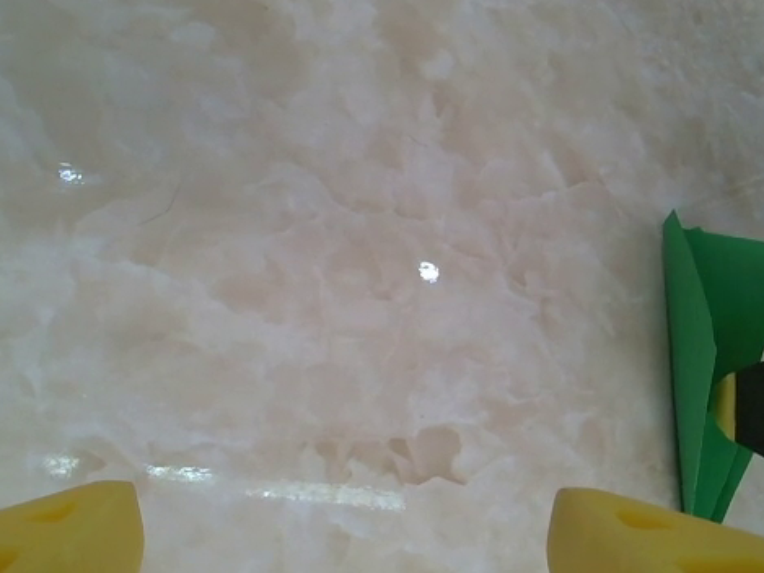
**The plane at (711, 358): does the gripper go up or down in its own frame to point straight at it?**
Down.

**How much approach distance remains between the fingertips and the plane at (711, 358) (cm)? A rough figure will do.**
Around 20 centimeters.

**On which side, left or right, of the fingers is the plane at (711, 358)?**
Right.

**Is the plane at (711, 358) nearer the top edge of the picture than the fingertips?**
Yes.

